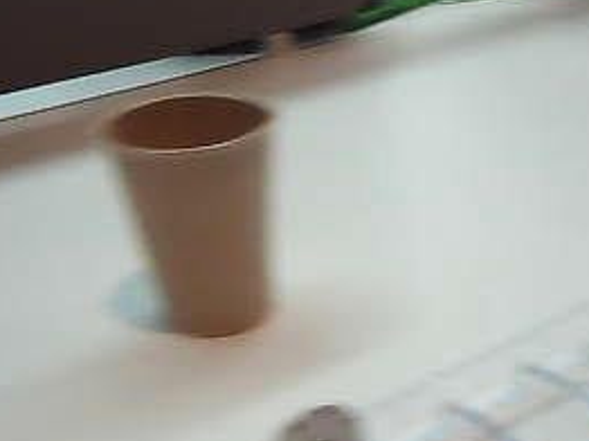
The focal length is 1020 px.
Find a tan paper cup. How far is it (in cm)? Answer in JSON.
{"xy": [192, 158], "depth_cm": 39.8}
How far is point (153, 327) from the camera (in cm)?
46.2
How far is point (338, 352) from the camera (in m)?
0.436
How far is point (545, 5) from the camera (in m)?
0.939
